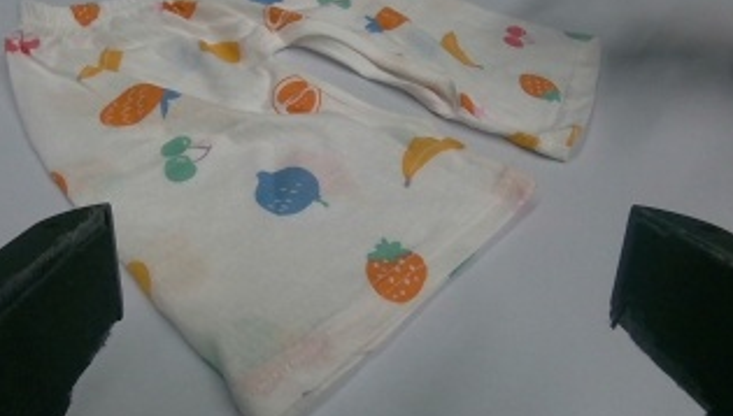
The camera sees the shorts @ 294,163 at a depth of 0.230 m.
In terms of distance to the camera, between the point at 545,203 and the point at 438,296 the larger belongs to the point at 545,203.
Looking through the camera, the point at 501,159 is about 0.258 m away.
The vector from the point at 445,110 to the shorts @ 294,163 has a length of 0.095 m.
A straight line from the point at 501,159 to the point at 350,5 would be 0.179 m long.
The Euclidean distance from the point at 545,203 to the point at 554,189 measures 0.013 m.
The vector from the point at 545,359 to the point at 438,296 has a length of 0.041 m.
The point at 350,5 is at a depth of 0.362 m.
